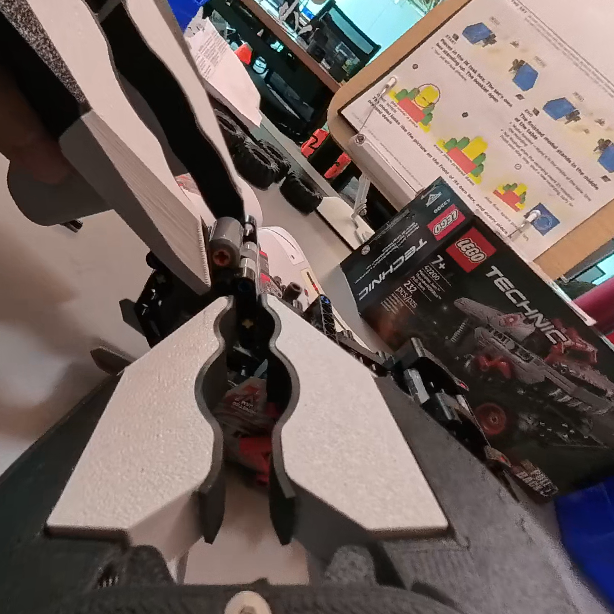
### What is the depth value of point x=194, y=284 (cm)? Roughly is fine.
Looks like 14 centimeters.

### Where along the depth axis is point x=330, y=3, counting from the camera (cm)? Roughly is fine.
Point x=330, y=3 sits about 237 centimeters away.

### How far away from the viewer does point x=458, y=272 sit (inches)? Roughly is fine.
Depth: 16 inches.

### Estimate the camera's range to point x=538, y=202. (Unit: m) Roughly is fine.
Around 0.52 meters.

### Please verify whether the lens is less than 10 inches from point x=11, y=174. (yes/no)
Yes

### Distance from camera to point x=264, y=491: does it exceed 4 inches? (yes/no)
Yes

